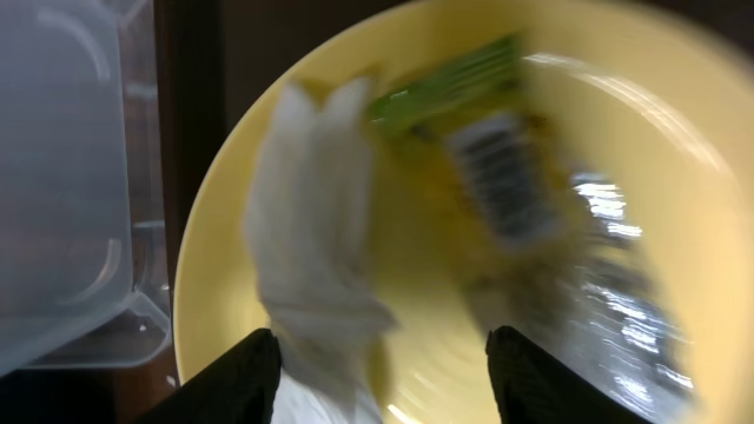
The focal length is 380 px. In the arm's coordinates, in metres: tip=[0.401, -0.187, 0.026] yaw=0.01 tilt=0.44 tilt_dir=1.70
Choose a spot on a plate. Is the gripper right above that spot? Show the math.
Plate: at (695, 177)
Going straight down, the gripper lands at: (380, 321)
Gap right in the image ≈ 0.089 m
Gap up in the image ≈ 0.044 m
Image right, in the arm's axes = (cos(yaw), sin(yaw)) = (cos(0.01), sin(0.01)) = (1.000, 0.010)
Image up, in the arm's axes = (-sin(yaw), cos(yaw)) = (-0.010, 1.000)
Move = gap right × image right + gap up × image up = 0.089 × (1.000, 0.010) + 0.044 × (-0.010, 1.000) = (0.089, 0.045) m
Goal = tip + move = (0.401, -0.187) + (0.089, 0.045) = (0.490, -0.142) m
Length of the move = √(0.089² + 0.045²) = 0.100 m
Lined up (within 0.02 m)? 0.100 ≥ 0.02, so no
